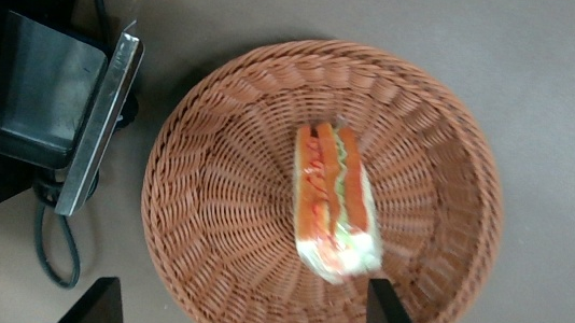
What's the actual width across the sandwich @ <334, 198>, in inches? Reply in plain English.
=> A grasp on the sandwich @ <334, 198> requires a jaw opening of about 2.1 inches.
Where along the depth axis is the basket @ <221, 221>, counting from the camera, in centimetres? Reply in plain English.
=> In this image, the depth of the basket @ <221, 221> is roughly 39.5 centimetres.
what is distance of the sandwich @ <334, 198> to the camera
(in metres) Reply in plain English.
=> In this image, the depth of the sandwich @ <334, 198> is roughly 0.280 metres.
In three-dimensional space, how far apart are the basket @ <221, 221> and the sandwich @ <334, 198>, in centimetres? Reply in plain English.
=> From the basket @ <221, 221> to the sandwich @ <334, 198> it is 15.1 centimetres.
